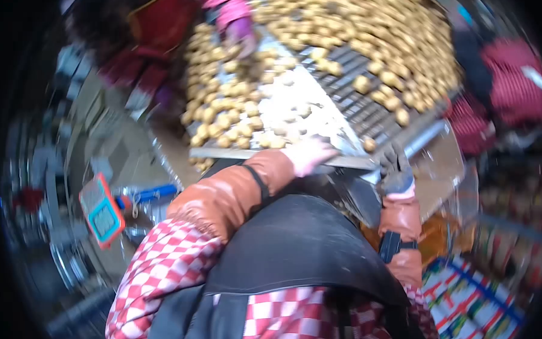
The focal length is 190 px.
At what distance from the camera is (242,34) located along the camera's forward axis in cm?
39.9

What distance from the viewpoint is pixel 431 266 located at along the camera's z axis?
104.7 cm

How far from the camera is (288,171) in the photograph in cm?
42.8

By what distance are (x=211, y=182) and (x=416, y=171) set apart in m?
0.844

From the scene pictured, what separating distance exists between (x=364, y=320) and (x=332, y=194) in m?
1.248

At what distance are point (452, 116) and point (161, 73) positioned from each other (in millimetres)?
1241

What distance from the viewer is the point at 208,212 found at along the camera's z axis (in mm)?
259

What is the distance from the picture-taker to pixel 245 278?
0.151 meters

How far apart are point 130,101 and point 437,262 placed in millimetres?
3241

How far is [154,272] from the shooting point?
0.424ft

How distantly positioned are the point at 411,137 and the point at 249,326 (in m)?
0.640

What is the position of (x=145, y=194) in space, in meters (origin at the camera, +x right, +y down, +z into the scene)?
(-0.600, 0.112, 0.730)

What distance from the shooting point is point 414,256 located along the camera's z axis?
28.5cm

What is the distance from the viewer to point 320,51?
0.502 metres

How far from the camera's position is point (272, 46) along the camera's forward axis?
0.543 meters

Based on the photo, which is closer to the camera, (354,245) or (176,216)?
(354,245)

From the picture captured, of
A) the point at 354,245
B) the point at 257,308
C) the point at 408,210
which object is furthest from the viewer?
the point at 408,210

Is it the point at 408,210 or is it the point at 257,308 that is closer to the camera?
the point at 257,308

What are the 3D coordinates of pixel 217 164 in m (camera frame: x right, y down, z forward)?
(-0.202, -0.020, 0.682)

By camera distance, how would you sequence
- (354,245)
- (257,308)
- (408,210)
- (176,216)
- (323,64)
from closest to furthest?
1. (257,308)
2. (354,245)
3. (176,216)
4. (408,210)
5. (323,64)

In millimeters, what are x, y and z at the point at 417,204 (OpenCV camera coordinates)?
(333, 78, 322)

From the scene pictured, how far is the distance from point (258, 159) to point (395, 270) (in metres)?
0.386
